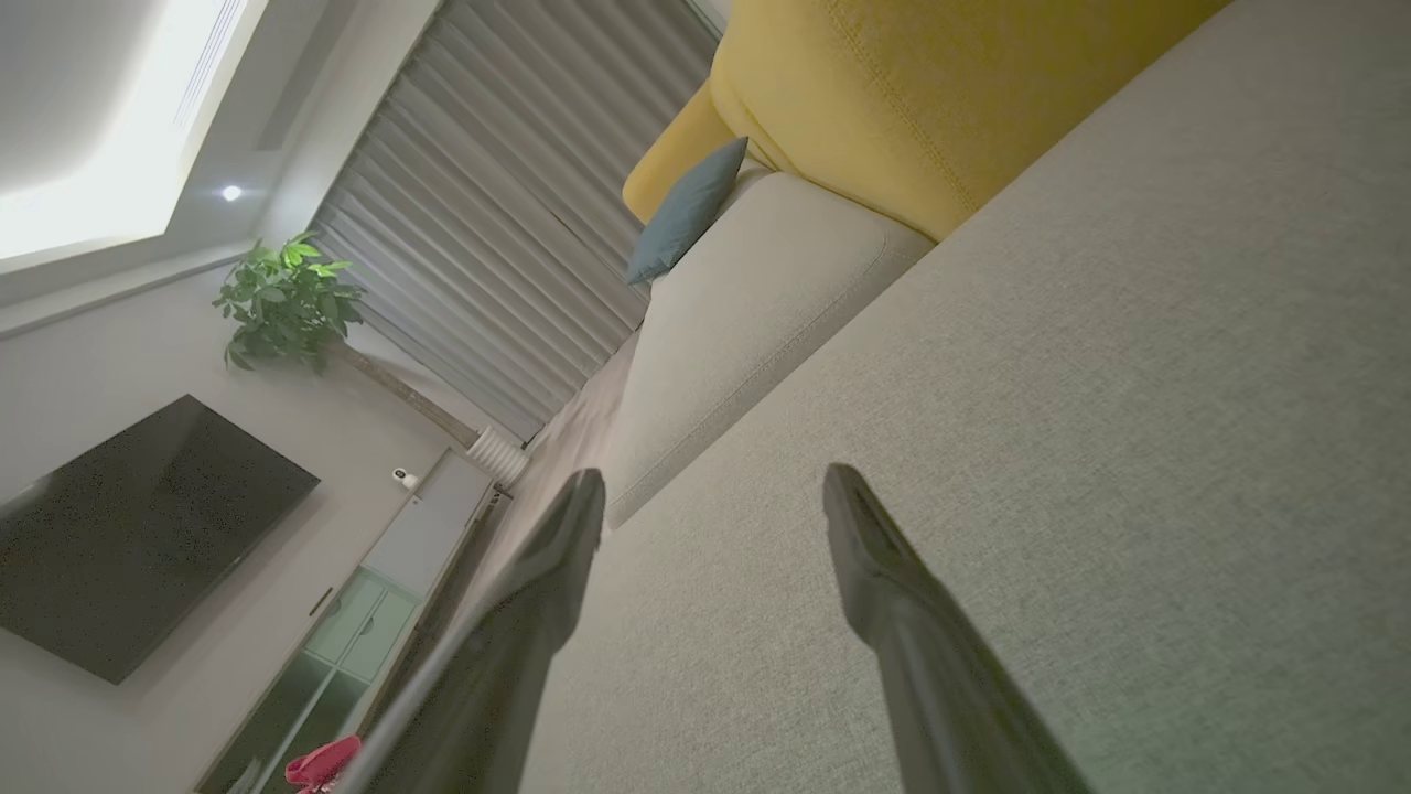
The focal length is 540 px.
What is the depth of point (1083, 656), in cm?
16.6
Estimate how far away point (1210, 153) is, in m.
0.251
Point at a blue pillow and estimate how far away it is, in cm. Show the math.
Location: (684, 218)
Endpoints: (641, 281), (734, 141)
Apparent span = sqrt((734 - 641)**2 + (281 - 141)**2) = 168 px
Physical span ~ 52.1 cm
Depth = focal length * physical span / apparent span = 540 * 52.1 / 168 = 167.5 cm
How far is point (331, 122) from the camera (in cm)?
328.1
